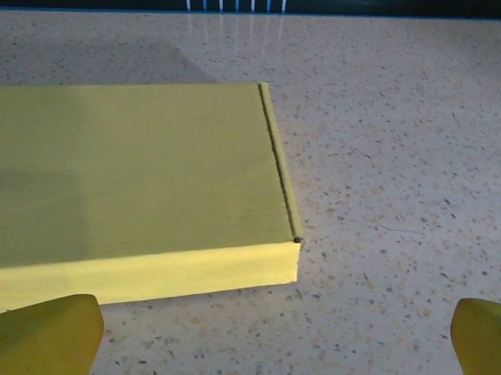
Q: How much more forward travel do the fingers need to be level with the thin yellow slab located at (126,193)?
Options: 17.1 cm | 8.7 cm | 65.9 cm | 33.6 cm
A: 8.7 cm
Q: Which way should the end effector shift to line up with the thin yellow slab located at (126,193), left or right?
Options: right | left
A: left
